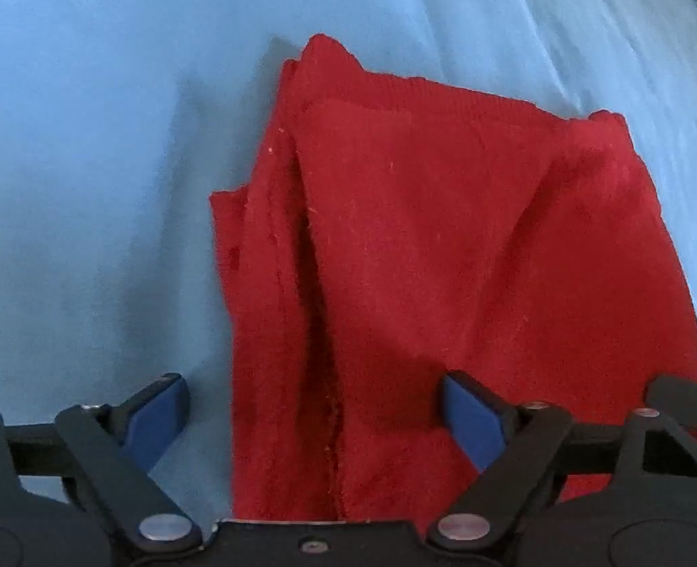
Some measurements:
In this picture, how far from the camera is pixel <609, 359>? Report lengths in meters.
0.18 m
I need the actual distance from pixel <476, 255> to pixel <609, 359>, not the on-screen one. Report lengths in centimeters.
7 cm
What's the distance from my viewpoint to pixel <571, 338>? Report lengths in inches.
7 in
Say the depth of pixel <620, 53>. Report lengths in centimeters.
35 cm
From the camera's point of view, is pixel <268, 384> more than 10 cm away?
Yes
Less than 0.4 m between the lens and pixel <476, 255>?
Yes
